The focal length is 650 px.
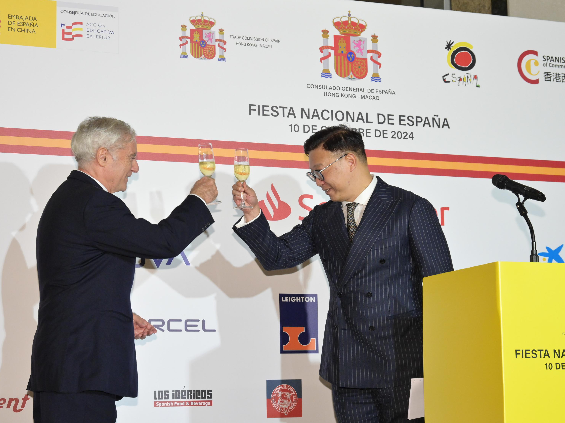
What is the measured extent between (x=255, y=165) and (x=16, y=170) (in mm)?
1113

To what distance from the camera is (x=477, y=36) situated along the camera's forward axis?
144 inches

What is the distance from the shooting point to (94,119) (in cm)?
258

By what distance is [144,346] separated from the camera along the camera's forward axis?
3.06 m

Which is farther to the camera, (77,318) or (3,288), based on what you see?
(3,288)

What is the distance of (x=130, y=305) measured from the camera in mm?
2384

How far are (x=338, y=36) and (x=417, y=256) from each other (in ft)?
4.88

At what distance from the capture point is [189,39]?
329 centimetres

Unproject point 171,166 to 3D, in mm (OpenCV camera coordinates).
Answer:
(-537, -218, 3205)

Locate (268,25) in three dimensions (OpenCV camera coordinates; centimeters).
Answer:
(-7, -96, 339)

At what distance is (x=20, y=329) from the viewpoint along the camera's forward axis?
2.95 metres

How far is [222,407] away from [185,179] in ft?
3.63

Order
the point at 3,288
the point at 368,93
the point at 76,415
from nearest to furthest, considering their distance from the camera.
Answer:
the point at 76,415 < the point at 3,288 < the point at 368,93

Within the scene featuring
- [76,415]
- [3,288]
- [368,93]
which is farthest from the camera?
[368,93]

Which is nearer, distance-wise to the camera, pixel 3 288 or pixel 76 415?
pixel 76 415

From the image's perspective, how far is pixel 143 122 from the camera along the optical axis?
318cm

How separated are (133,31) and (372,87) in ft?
4.12

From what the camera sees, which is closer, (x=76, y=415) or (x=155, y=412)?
(x=76, y=415)

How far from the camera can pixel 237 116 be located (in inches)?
130

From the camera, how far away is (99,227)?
91.1 inches

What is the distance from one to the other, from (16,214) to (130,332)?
3.31 feet

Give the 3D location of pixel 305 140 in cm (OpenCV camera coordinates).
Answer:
(12, -37, 336)

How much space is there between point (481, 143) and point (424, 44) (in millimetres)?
630
